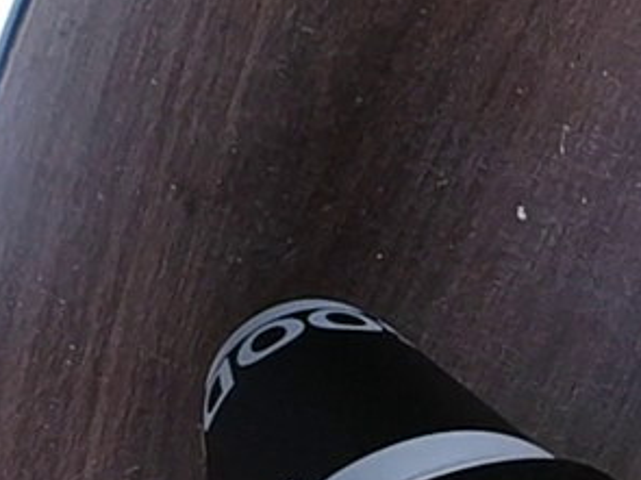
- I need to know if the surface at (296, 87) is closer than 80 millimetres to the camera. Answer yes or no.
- no
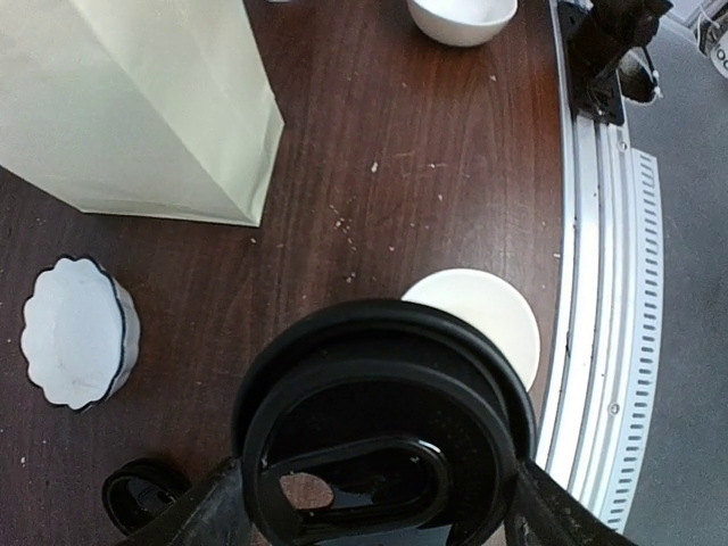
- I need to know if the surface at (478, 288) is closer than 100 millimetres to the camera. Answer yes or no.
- no
